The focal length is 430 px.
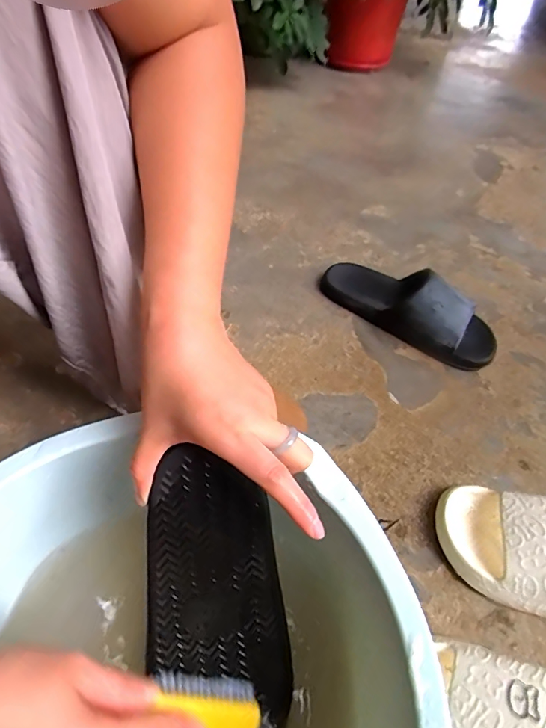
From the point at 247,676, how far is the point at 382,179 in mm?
879

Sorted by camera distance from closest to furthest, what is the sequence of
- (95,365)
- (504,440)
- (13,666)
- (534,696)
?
1. (13,666)
2. (534,696)
3. (95,365)
4. (504,440)

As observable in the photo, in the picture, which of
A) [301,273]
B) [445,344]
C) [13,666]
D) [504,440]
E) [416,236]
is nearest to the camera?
[13,666]

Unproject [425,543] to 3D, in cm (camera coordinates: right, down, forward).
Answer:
(15.7, 18.5, 44.5)

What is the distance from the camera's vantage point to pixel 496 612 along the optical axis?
1.333 ft

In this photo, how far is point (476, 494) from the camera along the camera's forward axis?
45.2cm

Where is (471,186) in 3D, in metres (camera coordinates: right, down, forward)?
(0.435, -0.389, 0.944)

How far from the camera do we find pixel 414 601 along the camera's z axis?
0.904 ft

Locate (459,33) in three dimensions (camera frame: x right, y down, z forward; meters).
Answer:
(0.727, -1.290, 1.680)

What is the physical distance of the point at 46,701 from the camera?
232mm

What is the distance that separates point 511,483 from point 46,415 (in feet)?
1.787

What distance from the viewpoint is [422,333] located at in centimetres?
59.6

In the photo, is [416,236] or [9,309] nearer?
[9,309]

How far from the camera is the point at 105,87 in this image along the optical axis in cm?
25.8

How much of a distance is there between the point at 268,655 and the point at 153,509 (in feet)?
0.473

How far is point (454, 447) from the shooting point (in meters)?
0.514

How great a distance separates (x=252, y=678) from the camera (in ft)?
1.047

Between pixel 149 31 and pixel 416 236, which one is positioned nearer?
pixel 149 31

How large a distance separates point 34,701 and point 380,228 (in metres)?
0.789

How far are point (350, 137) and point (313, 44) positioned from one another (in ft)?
0.971

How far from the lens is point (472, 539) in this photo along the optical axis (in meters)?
0.430

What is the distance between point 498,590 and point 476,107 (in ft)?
4.309
